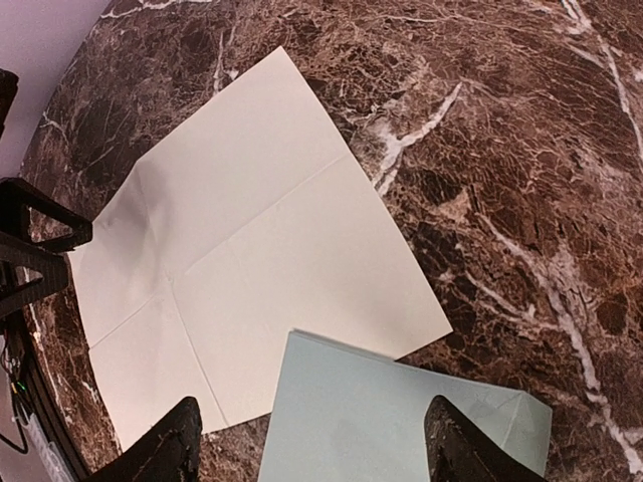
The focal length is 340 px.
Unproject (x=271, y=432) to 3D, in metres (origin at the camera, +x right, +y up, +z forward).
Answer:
(-0.021, -0.099, 0.160)

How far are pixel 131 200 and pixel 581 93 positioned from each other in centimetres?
28.6

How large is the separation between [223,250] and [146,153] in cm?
11.2

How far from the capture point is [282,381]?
16.1 centimetres

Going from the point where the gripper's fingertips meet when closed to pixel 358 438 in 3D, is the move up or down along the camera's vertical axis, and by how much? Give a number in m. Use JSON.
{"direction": "down", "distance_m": 0.039}

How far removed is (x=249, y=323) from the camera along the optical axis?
17.3 cm

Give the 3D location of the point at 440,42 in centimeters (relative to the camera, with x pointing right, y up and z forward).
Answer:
(6.6, 10.2, 14.8)

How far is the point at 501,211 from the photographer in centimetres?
13.0

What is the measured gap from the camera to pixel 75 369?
24.7cm

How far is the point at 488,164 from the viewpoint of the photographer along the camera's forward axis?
0.134 metres

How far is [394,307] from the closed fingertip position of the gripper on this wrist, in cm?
6.6

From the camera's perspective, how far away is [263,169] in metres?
0.182

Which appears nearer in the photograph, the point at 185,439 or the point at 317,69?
the point at 185,439

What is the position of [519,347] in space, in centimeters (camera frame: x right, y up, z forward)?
(8.5, -4.4, 11.9)

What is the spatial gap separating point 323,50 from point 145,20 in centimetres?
23.6

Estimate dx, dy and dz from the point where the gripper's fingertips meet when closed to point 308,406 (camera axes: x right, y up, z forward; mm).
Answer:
(-2, -27, 60)

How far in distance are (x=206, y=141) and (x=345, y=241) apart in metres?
0.113

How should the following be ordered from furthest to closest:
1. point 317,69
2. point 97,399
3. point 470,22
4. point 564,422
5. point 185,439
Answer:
1. point 97,399
2. point 317,69
3. point 470,22
4. point 564,422
5. point 185,439

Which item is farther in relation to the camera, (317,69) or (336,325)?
(317,69)

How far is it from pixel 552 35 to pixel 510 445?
195 millimetres

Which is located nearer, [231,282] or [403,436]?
[403,436]

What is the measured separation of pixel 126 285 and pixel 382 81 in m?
0.212

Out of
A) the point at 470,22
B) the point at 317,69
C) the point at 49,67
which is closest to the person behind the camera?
the point at 470,22

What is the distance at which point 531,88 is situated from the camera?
12.7 centimetres

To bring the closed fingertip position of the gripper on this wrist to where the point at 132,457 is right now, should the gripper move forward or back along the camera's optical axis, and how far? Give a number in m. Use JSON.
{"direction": "back", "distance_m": 0.034}

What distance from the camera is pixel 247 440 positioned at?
166 millimetres

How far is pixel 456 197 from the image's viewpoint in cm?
13.8
